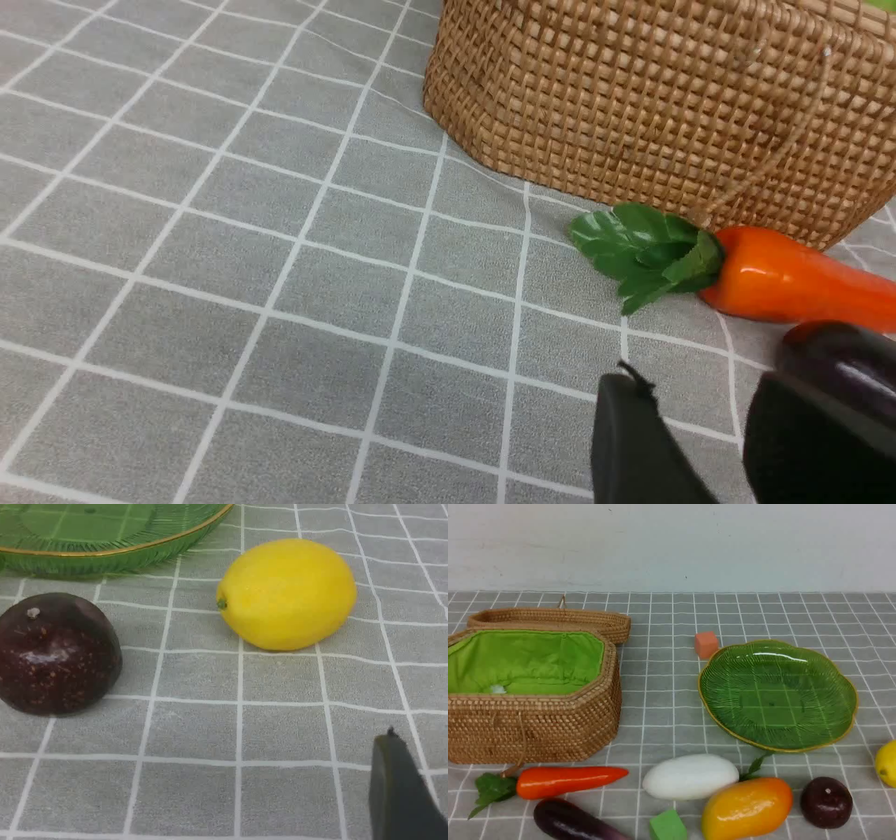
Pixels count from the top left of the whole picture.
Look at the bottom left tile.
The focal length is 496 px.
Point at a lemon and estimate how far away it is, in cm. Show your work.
Location: (286, 593)
Endpoints: (229, 625), (345, 562)
Apparent size = √((345 − 229)² + (625 − 562)²) = 132 px
Actual size ≈ 7.9 cm
Depth = focal length × actual size / apparent size = 496 × 7.9 / 132 = 29.7 cm
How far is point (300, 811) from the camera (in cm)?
23.7
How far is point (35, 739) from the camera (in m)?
0.253
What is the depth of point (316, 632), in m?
0.295
